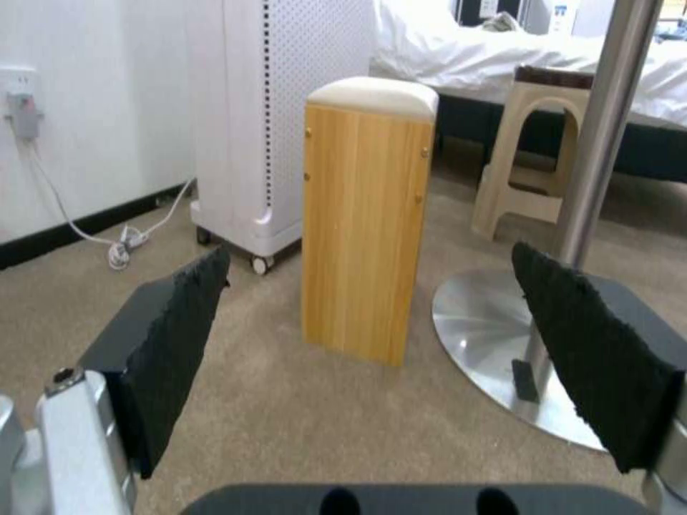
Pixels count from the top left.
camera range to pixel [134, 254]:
1036 mm
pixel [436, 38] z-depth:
1678 mm
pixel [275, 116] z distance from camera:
880 mm
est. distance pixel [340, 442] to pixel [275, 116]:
604 mm
